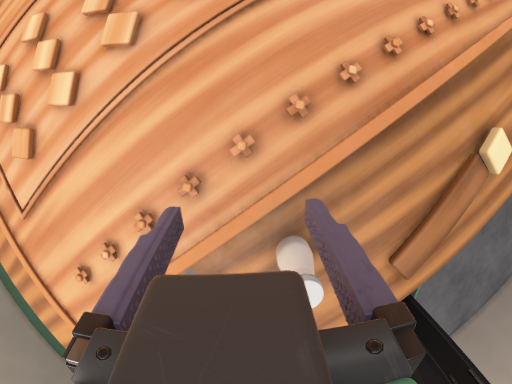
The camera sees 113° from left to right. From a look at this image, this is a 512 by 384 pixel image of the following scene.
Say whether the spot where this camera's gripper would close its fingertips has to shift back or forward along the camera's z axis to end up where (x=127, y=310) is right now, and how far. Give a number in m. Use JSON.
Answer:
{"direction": "back", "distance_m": 0.089}

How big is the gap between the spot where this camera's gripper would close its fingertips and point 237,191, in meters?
0.121

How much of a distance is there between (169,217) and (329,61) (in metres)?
0.240

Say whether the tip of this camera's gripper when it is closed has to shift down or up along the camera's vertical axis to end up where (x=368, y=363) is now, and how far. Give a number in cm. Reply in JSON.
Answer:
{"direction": "down", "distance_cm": 2.4}

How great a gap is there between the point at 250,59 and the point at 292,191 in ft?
0.506

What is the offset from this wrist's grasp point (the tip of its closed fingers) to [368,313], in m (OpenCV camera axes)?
(0.045, 0.025, -0.095)

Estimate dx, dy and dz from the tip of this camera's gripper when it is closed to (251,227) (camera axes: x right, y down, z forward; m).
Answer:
(0.003, 0.030, 0.158)

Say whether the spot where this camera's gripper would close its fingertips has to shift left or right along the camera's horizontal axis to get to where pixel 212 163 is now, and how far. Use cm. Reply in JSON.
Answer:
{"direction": "left", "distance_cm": 4.0}

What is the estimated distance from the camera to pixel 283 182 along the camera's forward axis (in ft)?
0.921

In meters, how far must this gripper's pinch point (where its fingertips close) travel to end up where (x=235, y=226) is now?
0.121

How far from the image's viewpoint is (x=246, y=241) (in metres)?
0.329

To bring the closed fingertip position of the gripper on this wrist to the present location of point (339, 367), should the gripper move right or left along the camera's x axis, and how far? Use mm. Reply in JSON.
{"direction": "right", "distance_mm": 27}

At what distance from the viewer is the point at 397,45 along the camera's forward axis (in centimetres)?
23.6

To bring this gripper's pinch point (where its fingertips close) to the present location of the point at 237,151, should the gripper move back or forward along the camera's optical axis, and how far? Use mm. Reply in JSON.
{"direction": "forward", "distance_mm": 99}

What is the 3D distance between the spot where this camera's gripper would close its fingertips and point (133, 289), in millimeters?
92

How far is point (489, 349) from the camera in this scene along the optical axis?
2.930 ft

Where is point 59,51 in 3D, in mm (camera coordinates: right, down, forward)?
(-275, -197, 250)

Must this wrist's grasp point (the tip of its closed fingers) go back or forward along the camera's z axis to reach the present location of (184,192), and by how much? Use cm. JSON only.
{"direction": "forward", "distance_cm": 10.7}

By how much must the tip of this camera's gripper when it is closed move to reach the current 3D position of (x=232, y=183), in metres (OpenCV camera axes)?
(-0.018, -0.024, 0.118)

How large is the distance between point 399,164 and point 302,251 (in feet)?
0.579
